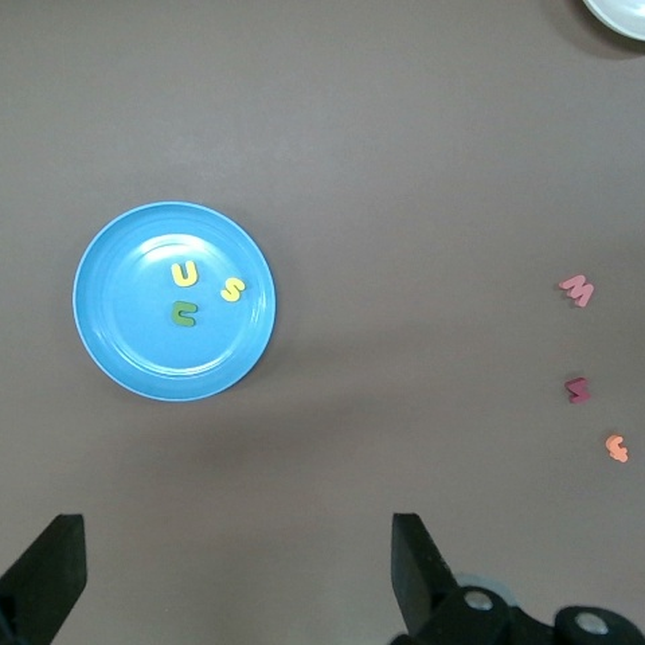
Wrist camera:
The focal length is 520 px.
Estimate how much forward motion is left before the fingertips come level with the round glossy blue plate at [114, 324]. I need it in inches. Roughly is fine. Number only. 14
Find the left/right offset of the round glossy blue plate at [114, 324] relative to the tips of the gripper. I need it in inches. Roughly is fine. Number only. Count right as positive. -6
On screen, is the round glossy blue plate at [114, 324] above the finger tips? yes
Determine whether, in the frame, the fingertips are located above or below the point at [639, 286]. below
